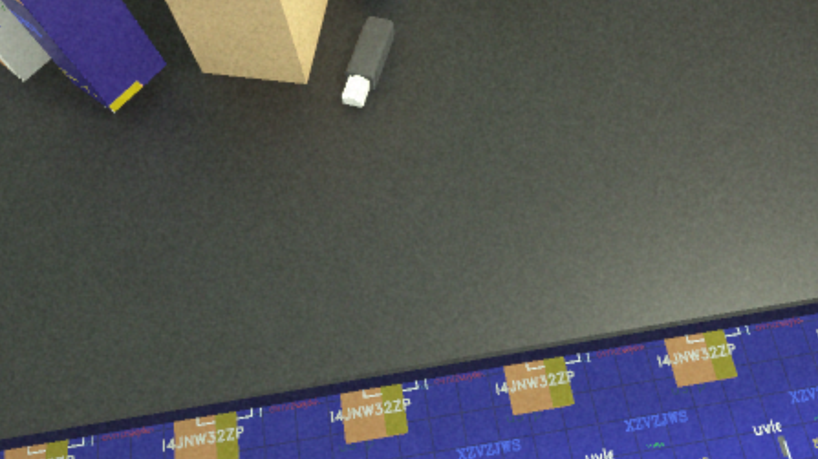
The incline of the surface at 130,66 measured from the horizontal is 78 degrees.
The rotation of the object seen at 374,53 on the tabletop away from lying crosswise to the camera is 73 degrees.
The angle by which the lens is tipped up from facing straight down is 23 degrees.
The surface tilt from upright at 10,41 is 0 degrees.
